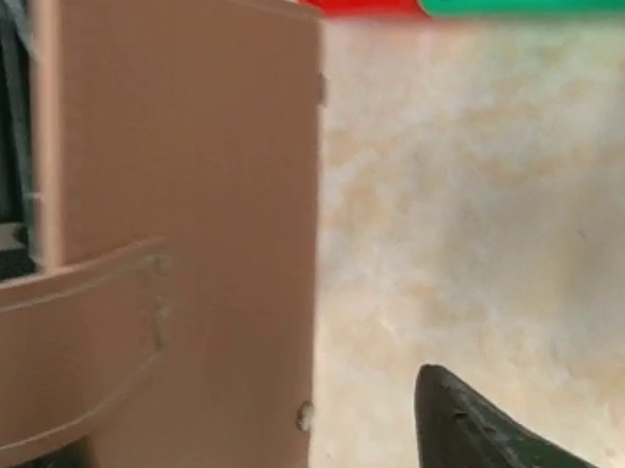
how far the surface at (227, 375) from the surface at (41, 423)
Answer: 5.3 centimeters
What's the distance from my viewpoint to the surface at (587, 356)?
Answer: 29.9 centimeters
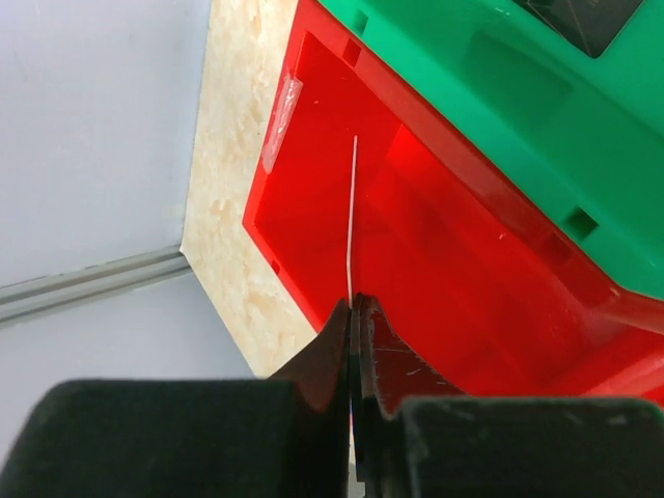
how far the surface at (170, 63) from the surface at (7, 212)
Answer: 20.2 centimeters
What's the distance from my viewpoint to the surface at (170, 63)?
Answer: 40.2 centimeters
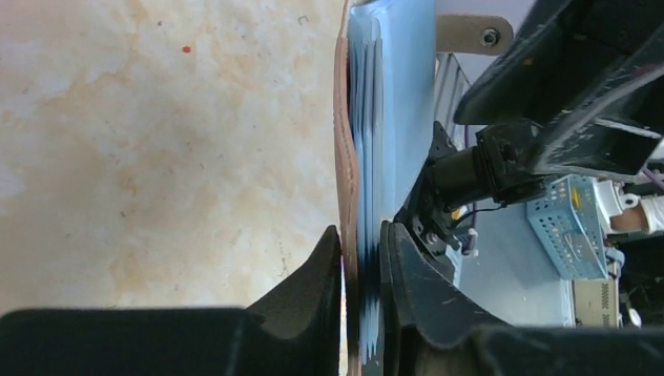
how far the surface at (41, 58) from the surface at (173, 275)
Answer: 12.8 centimeters
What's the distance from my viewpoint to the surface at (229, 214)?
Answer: 29.7 centimeters
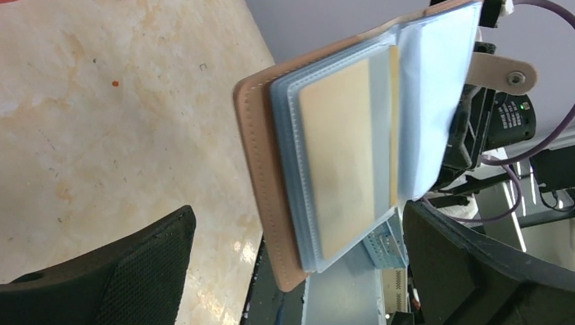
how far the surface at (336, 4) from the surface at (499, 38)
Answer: 31.6 centimeters
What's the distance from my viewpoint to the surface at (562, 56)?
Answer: 65.5 centimeters
